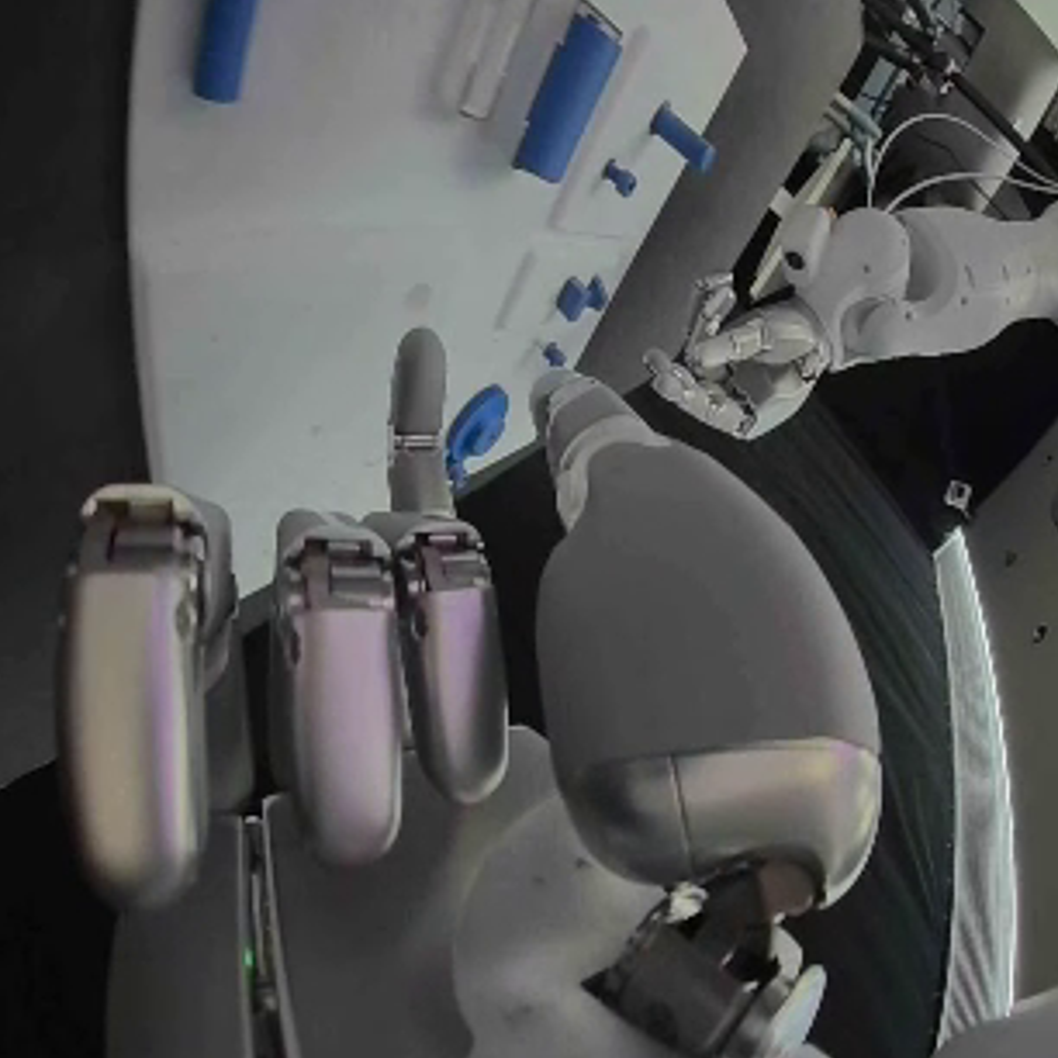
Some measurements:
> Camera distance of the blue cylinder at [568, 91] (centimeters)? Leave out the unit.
16.8
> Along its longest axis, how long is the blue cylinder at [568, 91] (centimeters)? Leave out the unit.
6.2
